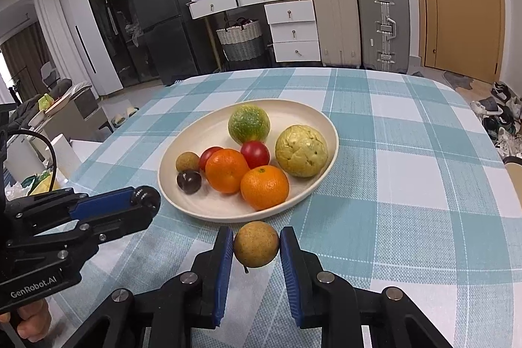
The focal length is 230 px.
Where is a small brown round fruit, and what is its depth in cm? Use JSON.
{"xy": [255, 241], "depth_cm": 11.3}
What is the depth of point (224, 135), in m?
0.298
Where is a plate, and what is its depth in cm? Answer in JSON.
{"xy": [208, 204], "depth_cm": 21.8}
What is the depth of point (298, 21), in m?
1.270
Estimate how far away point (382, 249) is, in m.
0.151
